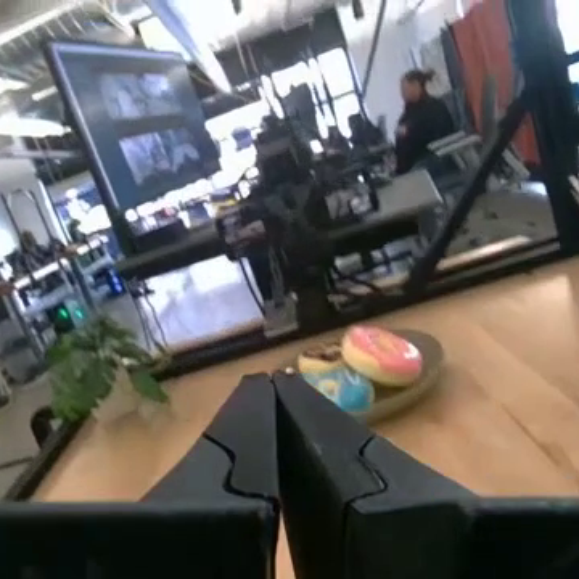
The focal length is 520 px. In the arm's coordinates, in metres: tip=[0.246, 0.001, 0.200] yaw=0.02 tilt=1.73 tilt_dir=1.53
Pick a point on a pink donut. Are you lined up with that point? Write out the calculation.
Pink donut: pixel (381, 354)
Going straight down, the gripper lands: below the image
Gap right in the image: about 0.107 m
Gap up in the image: about 0.389 m
Image right, in the arm's axes = (cos(yaw), sin(yaw)) = (cos(0.02), sin(0.02)) = (1.000, 0.020)
Image up, in the arm's axes = (-sin(yaw), cos(yaw)) = (-0.020, 1.000)
Move = gap right * image right + gap up * image up = 0.107 * (1.000, 0.020) + 0.389 * (-0.020, 1.000) = (0.099, 0.391) m
Goal = tip + move = (0.246, 0.001) + (0.099, 0.391) = (0.345, 0.392) m
Distance to move = sqrt(0.099^2 + 0.391^2) = 0.403 m
Lined up (within 0.02 m)? 0.403 >= 0.02, so no
